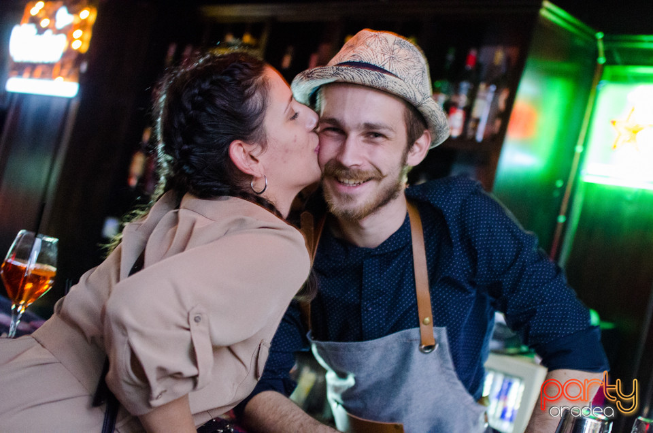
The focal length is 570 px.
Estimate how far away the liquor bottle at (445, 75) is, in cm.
301.0
